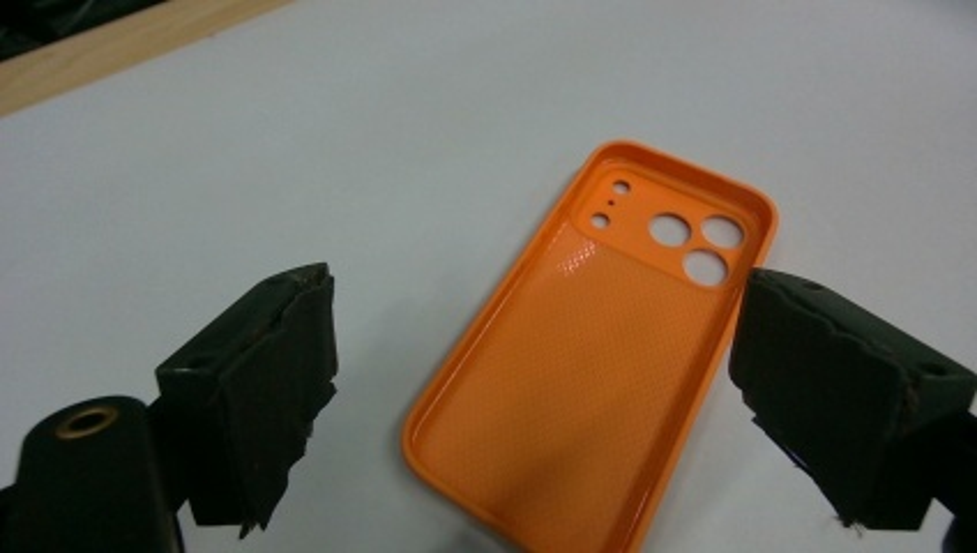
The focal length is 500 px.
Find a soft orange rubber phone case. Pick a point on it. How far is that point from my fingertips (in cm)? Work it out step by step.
Where the fingertips would meet: pixel (531, 310), depth ≈ 11.4 cm
Soft orange rubber phone case: pixel (551, 418), depth ≈ 15.9 cm
Forward = object depth - fingertip depth = 15.9 - 11.4 = 4.5 cm
Right of the fingertips ≈ 1.1 cm
Down from the fingertips ≈ 3.7 cm
Straight-line distance = √(forward² + right² + down²) = √(4.5² + 1.1² + 3.7²) = 5.9 cm
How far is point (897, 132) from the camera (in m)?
0.226
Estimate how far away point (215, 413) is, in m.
0.063
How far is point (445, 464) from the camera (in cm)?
15.3
